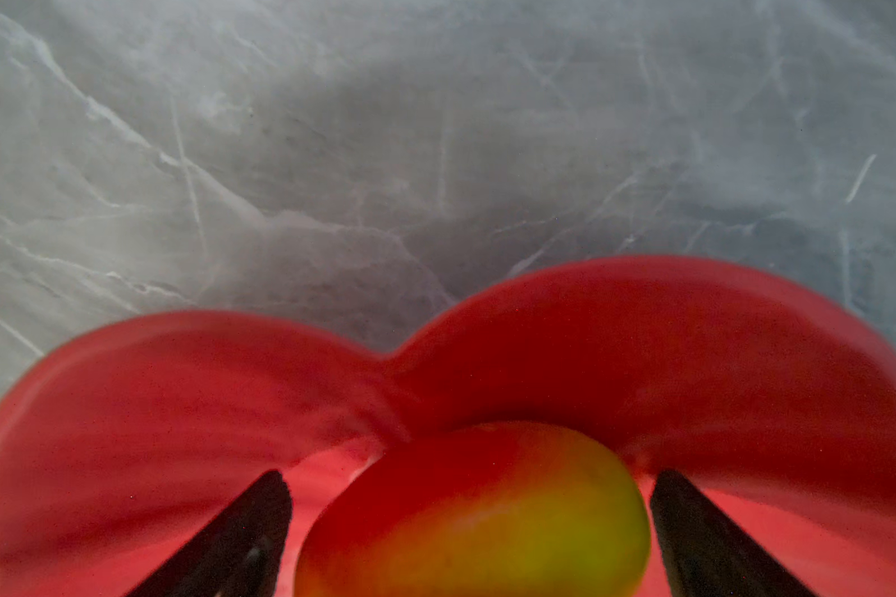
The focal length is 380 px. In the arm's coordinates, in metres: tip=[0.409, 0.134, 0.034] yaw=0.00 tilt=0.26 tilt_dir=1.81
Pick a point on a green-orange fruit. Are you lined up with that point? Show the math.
Green-orange fruit: pixel (494, 524)
Going straight down, the gripper lands at: (471, 490)
Gap right in the picture ≈ 0.006 m
Gap up in the picture ≈ 0.011 m, after correcting for the viewing angle (in raw pixels, the point is below the landing spot)
Picture right, in the arm's axes = (cos(yaw), sin(yaw)) = (cos(0.00), sin(0.00)) = (1.000, 0.000)
Picture up, in the arm's axes = (-sin(yaw), cos(yaw)) = (0.000, 1.000)
Move = gap right * picture right + gap up * picture up = 0.006 * (1.000, 0.000) + 0.011 * (0.000, 1.000) = (0.006, 0.011) m
Goal = tip + move = (0.409, 0.134) + (0.006, 0.011) = (0.415, 0.145) m
Length of the move = sqrt(0.006^2 + 0.011^2) = 0.013 m
Lined up (within 0.02 m)? 0.013 < 0.02, so yes
